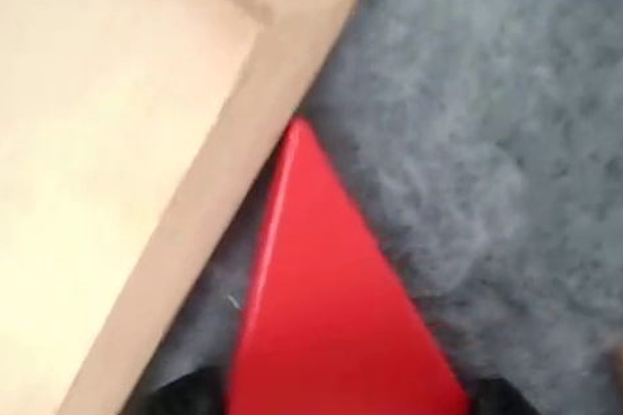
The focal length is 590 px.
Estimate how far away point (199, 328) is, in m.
0.115
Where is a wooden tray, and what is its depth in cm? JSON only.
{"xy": [61, 134], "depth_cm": 10.2}
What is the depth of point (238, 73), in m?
0.100
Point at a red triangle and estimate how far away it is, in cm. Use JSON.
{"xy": [345, 393], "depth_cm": 11.0}
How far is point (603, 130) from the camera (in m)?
0.104
